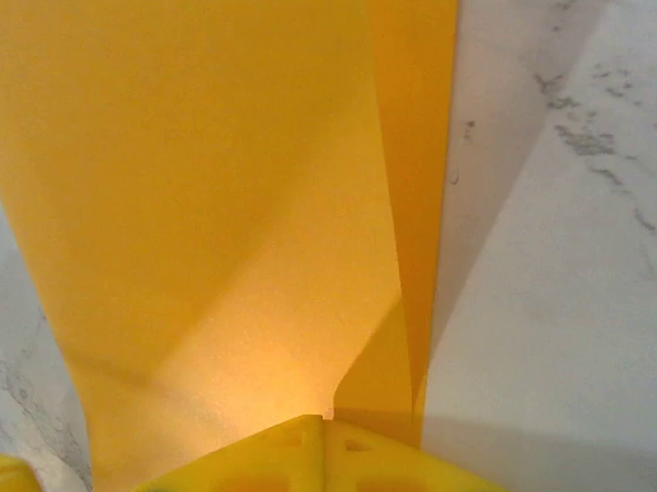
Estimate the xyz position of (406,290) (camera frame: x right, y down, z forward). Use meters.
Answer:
(0.012, 0.007, 0.079)

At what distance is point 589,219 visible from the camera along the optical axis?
0.063 m

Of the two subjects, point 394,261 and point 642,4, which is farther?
point 394,261

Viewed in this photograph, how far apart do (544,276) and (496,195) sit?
13mm

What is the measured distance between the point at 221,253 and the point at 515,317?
57 mm

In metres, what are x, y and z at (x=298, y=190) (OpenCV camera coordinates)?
(-0.005, -0.010, 0.087)

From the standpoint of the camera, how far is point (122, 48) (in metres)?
0.107

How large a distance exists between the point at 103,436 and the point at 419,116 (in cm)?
12.6

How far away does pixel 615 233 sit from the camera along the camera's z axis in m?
0.062

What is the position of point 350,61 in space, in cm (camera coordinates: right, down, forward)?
(0.3, -2.8, 7.7)

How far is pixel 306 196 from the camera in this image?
86 millimetres

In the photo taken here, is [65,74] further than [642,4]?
Yes

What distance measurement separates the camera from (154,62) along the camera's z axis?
4.03 inches

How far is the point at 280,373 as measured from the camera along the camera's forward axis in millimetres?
97

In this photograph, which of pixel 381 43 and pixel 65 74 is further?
pixel 65 74

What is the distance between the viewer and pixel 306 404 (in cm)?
9.4

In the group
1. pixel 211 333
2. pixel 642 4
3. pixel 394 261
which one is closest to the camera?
pixel 642 4

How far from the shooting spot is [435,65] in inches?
2.79

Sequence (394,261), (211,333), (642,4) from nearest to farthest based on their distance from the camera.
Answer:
(642,4) → (394,261) → (211,333)

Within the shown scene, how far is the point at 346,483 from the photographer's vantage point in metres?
0.067

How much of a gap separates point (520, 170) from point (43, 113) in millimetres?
121
